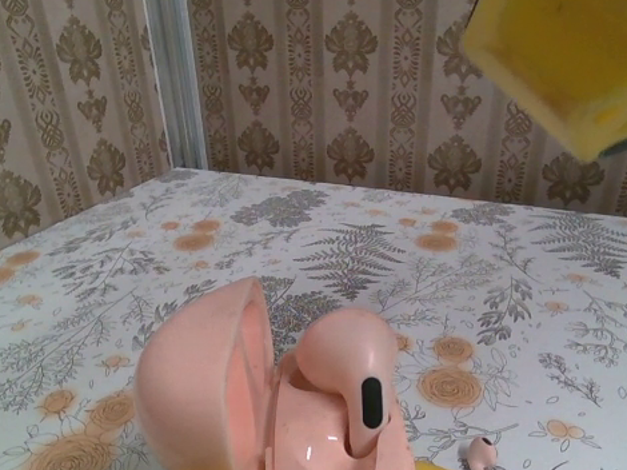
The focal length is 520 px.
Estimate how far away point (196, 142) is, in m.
0.772
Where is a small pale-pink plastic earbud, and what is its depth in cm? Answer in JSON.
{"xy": [347, 353], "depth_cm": 8.1}
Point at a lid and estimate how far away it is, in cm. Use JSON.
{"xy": [202, 393], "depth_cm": 6.2}
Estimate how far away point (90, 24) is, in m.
0.606
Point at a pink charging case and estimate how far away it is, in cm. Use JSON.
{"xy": [228, 421], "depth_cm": 6.2}
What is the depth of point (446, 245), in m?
0.504
